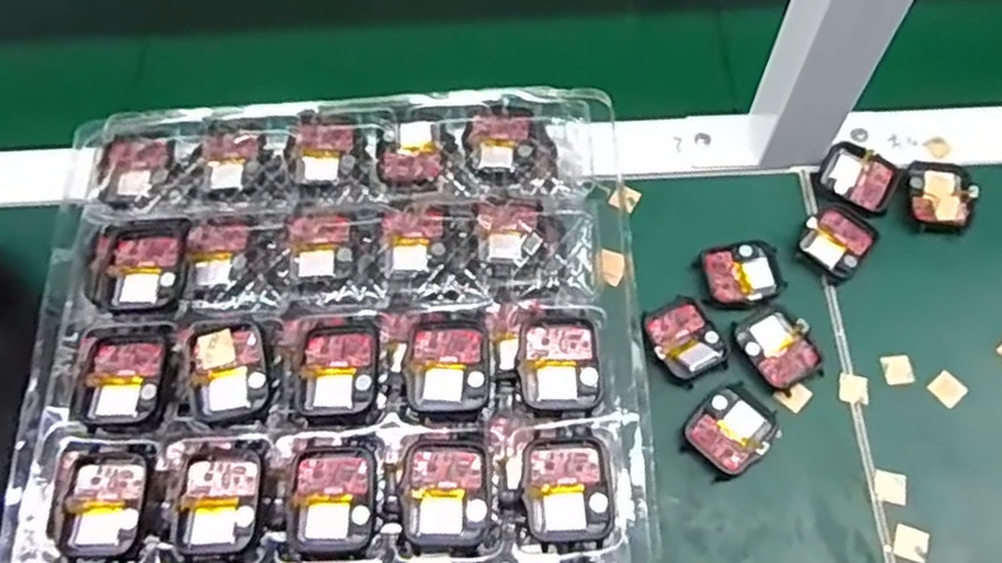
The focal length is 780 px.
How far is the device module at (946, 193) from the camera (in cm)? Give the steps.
Endpoints: (905, 198), (978, 198)
True span ≈ 4.3 cm
Span in the image = 978 − 905 = 73 px
Depth = focal length × true span / span in the image = 780 × 4.3 / 73 = 45.9 cm
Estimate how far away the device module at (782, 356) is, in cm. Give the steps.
Endpoints: (755, 314), (803, 384)
True span ≈ 4.7 cm
Span in the image = √((803 − 755)² + (384 − 314)²) = 85 px
Depth = focal length × true span / span in the image = 780 × 4.7 / 85 = 43.1 cm
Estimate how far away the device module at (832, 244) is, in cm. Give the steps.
Endpoints: (807, 218), (863, 261)
True span ≈ 4.2 cm
Span in the image = √((863 − 807)² + (261 − 218)²) = 71 px
Depth = focal length × true span / span in the image = 780 × 4.2 / 71 = 46.1 cm
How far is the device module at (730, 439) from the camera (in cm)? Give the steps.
Endpoints: (760, 401), (703, 462)
True span ≈ 4.4 cm
Span in the image = √((760 − 703)² + (462 − 401)²) = 83 px
Depth = focal length × true span / span in the image = 780 × 4.4 / 83 = 41.3 cm
